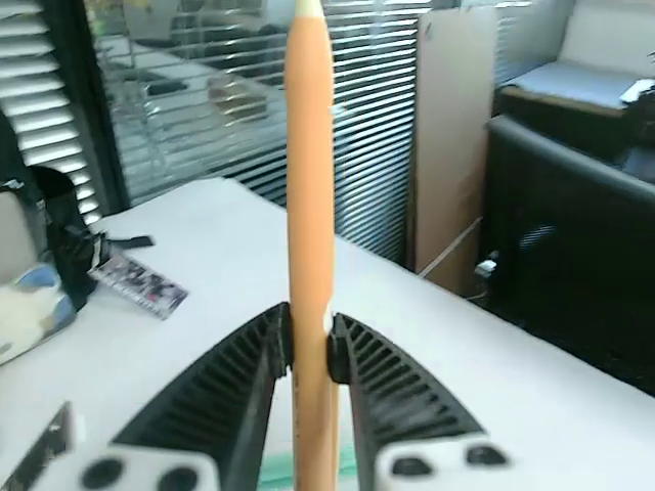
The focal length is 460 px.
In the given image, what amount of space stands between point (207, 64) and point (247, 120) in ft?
0.408

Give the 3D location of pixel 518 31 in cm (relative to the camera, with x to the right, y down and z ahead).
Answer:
(50.6, -60.5, 130.4)

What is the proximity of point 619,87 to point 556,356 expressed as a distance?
3.930ft

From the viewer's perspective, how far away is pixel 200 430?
0.084 metres

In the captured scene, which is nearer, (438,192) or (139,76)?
(139,76)

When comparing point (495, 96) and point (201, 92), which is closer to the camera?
point (201, 92)

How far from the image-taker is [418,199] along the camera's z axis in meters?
1.133

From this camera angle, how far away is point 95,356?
46.6cm

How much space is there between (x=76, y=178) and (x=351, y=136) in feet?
1.926

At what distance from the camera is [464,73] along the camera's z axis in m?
1.129

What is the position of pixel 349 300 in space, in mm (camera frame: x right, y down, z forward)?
(13, 65, 553)

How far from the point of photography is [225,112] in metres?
0.806

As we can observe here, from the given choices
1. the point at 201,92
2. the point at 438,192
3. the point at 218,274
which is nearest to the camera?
the point at 218,274

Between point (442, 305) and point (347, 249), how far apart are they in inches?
6.22

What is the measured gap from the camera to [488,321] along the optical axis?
533 mm

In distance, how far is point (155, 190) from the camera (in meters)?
0.763

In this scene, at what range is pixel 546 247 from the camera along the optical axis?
60.3 centimetres

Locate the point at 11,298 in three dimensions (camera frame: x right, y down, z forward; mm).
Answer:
(-303, 48, 428)

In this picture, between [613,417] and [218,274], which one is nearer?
[613,417]

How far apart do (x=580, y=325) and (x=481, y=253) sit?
0.946 m

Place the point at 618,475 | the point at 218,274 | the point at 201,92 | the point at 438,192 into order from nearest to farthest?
1. the point at 618,475
2. the point at 218,274
3. the point at 201,92
4. the point at 438,192

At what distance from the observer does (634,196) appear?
0.431 m

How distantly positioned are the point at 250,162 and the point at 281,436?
0.594 meters
